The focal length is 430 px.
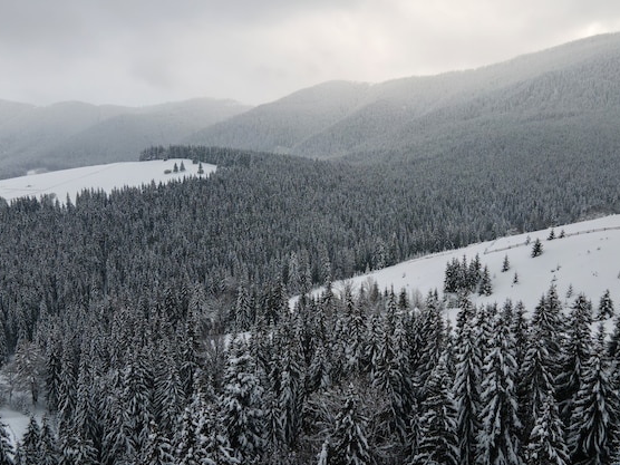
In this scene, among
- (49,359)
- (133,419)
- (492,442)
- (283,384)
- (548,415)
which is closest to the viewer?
(548,415)

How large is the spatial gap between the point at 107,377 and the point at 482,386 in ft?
176

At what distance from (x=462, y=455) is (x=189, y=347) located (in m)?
39.6

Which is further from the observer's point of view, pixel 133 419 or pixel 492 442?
pixel 133 419

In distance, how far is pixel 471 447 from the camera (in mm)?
29784

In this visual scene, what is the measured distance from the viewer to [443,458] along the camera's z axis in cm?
2828

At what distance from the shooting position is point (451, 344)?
116ft

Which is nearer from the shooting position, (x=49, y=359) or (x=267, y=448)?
(x=267, y=448)

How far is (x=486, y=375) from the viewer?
94.0 feet

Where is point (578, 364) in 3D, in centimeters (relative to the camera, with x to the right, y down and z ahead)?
(1984, 976, 3130)

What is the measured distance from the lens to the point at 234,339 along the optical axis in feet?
126

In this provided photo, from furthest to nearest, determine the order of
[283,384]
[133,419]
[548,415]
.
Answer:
[133,419] > [283,384] > [548,415]

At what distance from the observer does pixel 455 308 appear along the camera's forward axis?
7688cm

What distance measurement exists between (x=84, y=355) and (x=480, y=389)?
56421 millimetres

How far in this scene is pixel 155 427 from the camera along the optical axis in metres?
30.2

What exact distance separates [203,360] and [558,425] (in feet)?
160

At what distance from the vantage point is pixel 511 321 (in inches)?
1602

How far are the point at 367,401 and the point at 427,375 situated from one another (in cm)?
903

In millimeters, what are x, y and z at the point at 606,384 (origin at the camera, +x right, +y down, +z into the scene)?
(18841, 9678, 26878)

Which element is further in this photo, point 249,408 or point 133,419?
point 133,419

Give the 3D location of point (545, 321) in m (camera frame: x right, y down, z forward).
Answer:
(20.34, 7.73, 36.59)

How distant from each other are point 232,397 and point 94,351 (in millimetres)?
57828

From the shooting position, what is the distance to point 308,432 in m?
45.2
